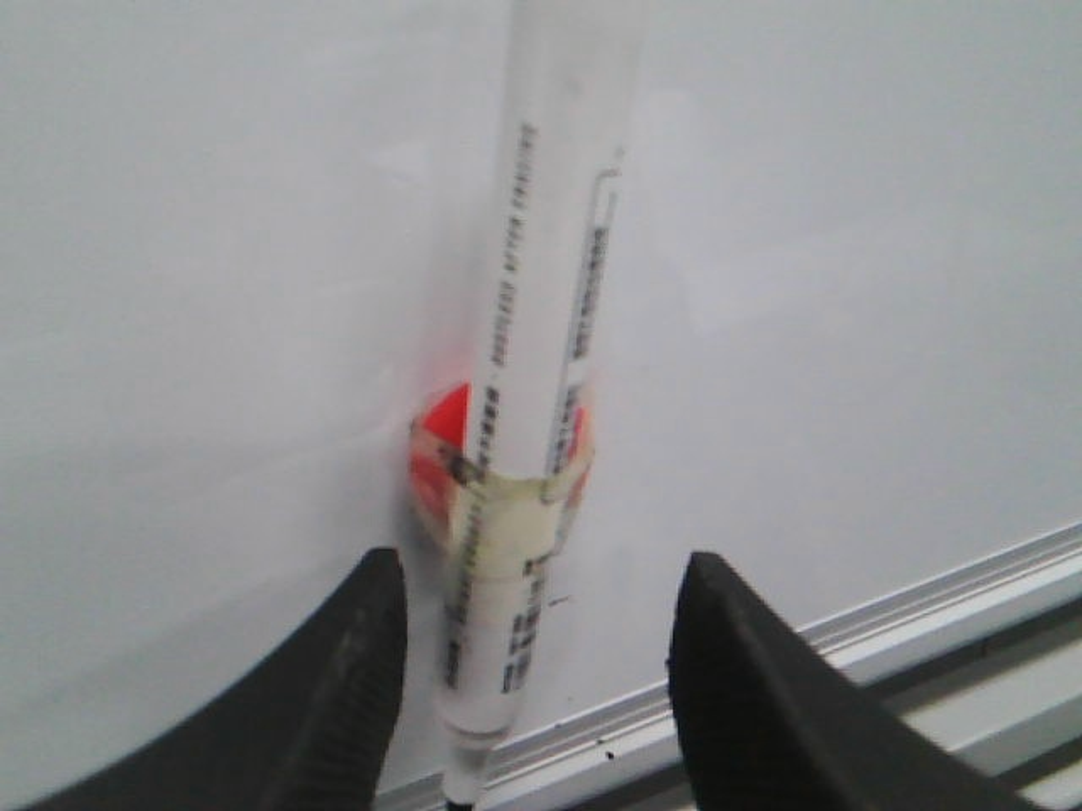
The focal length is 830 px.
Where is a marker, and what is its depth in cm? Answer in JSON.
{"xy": [572, 58], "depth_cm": 9.0}
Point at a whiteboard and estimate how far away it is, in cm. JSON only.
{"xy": [245, 181], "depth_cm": 11.2}
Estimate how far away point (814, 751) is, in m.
0.070
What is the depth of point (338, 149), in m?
0.114
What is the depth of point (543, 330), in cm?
10.5
